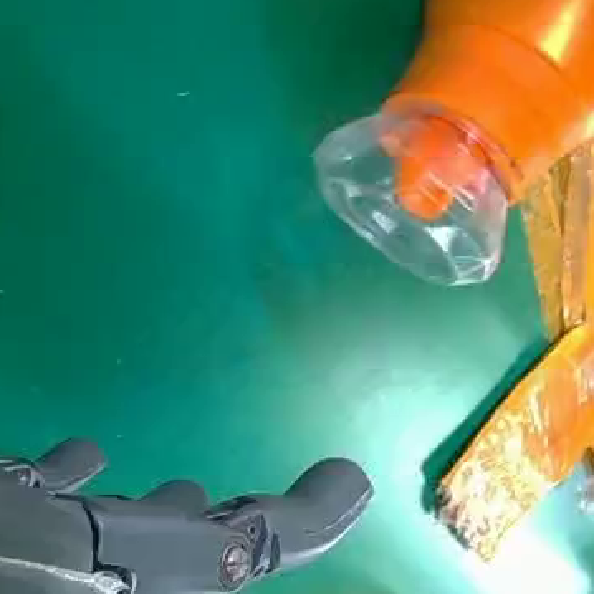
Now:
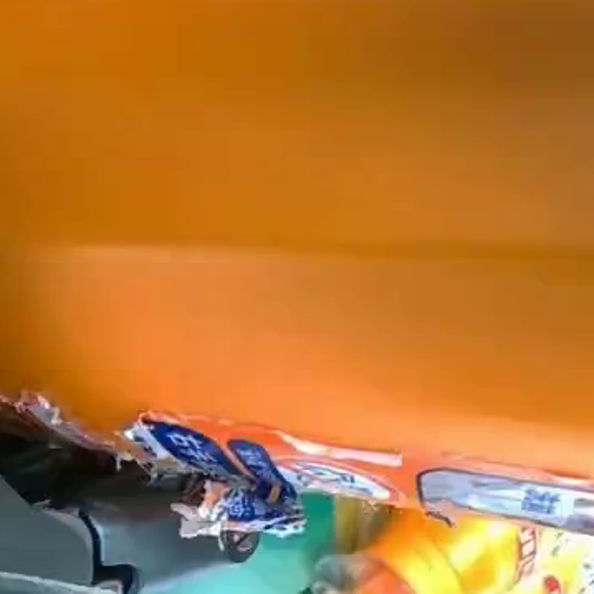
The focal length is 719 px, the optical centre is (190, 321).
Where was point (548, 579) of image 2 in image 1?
out of view
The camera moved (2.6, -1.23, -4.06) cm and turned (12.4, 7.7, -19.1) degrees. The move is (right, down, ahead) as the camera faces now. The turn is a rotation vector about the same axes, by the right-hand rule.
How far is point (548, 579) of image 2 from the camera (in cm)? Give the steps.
Same point in image 1: out of view, so can't triangulate
Depth ≈ 42.4 cm
